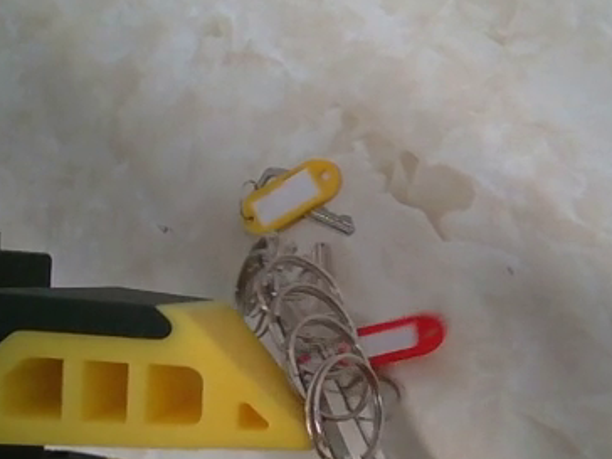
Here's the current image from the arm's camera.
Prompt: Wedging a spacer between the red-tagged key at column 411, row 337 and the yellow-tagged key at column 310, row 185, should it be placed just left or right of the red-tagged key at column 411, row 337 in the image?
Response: left

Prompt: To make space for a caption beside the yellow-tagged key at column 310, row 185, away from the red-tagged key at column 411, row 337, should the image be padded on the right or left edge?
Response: left

